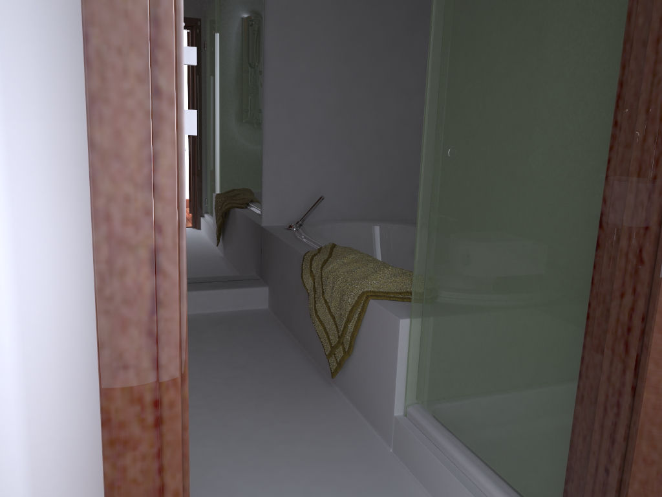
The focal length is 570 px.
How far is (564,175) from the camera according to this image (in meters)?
1.20

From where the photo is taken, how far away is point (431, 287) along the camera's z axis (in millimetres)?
1721

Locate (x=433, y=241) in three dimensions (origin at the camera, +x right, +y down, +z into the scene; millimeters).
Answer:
(304, -20, 1701)

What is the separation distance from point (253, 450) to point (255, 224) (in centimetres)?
172

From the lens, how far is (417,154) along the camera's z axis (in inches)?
145

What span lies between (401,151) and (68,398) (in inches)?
126

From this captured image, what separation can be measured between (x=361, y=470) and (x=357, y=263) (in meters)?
0.81

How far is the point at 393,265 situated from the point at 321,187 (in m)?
0.64

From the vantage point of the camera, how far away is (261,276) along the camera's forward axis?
136 inches

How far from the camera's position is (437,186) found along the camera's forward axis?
167 cm

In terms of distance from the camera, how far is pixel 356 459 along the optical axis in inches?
71.8

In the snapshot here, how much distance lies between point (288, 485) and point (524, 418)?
0.73 metres

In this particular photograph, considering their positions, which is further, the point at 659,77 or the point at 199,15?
the point at 199,15

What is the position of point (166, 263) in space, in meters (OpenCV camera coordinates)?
(-0.17, 0.01, 0.58)

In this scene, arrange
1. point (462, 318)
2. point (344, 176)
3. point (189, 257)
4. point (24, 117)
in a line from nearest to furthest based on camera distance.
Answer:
point (24, 117), point (462, 318), point (189, 257), point (344, 176)

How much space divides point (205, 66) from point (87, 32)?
8.98 feet

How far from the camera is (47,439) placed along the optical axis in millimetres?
620

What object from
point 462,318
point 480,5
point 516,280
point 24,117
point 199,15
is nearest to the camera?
point 24,117

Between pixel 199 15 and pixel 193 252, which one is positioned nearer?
pixel 199 15

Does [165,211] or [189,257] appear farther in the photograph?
[189,257]

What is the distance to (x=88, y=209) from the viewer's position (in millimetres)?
588

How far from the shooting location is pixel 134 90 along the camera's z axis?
0.53m

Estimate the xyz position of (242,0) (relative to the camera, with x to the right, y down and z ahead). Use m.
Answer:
(-0.48, -1.34, 3.09)
